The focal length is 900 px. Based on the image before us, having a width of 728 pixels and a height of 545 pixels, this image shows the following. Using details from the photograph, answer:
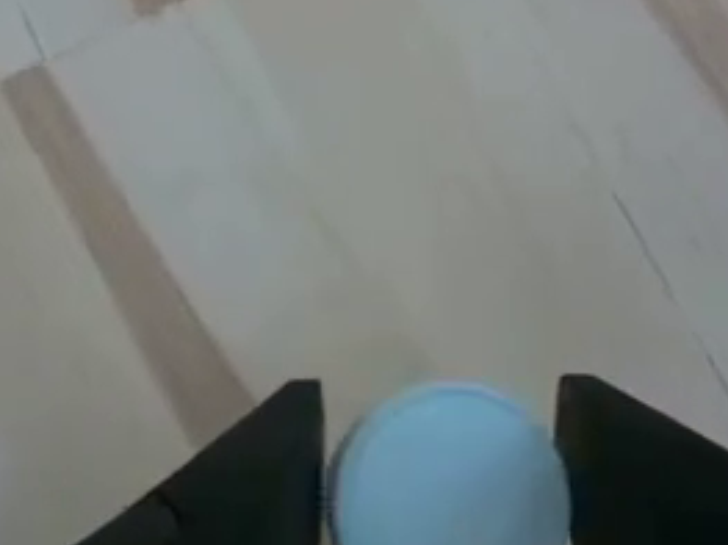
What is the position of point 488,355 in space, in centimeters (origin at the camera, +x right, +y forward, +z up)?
(2.3, 16.6, -1.5)

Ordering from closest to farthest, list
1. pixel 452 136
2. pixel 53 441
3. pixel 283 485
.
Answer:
1. pixel 283 485
2. pixel 53 441
3. pixel 452 136

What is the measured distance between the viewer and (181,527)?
0.069 metres

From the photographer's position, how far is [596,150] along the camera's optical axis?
178 mm

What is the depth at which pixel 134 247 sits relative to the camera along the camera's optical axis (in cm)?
16.2

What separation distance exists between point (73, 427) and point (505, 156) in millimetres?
94

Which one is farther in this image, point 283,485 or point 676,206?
point 676,206

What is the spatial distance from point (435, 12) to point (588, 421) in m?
0.110

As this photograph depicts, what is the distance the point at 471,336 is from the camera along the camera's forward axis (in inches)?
6.57

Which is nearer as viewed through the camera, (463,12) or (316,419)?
(316,419)

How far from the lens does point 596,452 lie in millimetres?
91

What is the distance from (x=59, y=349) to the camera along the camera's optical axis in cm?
15.7

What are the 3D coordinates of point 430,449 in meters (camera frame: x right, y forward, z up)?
(0.007, 0.100, -0.020)

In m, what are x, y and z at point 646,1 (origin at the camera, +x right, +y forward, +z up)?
(0.059, 0.187, 0.057)

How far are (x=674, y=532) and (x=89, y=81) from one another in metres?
0.134

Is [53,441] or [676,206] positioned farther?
[676,206]

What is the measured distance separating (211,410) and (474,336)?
0.050 meters

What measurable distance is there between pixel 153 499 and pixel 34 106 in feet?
0.371

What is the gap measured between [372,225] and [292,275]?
0.059 ft

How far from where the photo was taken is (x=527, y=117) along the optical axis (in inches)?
6.99

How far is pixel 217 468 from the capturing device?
3.14 inches

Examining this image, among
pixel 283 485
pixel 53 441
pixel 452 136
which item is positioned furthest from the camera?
pixel 452 136

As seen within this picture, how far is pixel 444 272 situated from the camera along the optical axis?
0.169 meters
